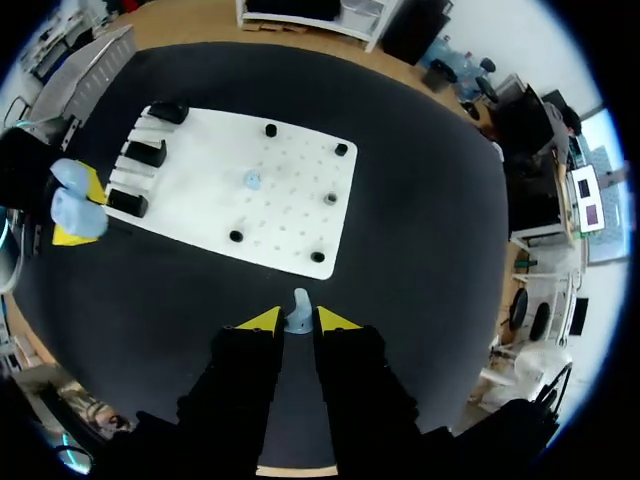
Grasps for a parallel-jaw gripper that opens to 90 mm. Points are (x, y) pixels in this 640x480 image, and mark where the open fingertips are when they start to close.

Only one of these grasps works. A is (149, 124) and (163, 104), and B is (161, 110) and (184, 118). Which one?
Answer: A

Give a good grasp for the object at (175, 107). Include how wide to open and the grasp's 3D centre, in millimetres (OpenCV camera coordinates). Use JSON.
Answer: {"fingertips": [[161, 136], [188, 95]], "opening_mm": 66, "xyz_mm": [-163, -148, 195]}

